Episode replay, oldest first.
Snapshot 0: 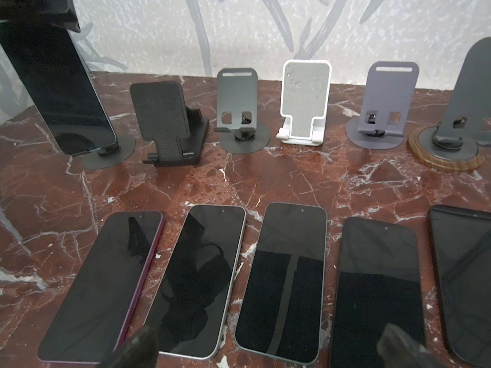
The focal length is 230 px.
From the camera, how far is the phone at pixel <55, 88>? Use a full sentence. The phone at pixel <55, 88> has a depth from the camera of 11.4 in.
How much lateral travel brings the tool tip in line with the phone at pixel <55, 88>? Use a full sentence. Measured left/right from the fingertips, the phone at pixel <55, 88> sits 10.4 in to the left.
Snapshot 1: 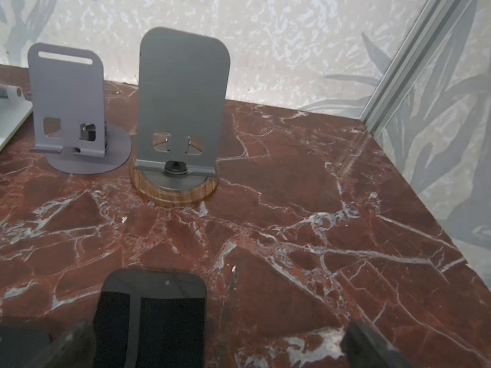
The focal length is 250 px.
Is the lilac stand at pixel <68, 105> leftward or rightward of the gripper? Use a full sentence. Relative to the end effector, the lilac stand at pixel <68, 105> falls on the left.
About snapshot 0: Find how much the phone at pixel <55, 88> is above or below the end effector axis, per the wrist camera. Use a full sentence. In the tool frame, the up-or-down offset from the tool line to the phone at pixel <55, 88> is 3.2 in up.
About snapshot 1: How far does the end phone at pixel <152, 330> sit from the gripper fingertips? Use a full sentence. From the end effector fingertips to the end phone at pixel <152, 330> it is 3.3 in.
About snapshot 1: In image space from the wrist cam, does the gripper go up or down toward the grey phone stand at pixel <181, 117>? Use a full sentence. In the gripper's camera frame, the direction toward the grey phone stand at pixel <181, 117> is up.
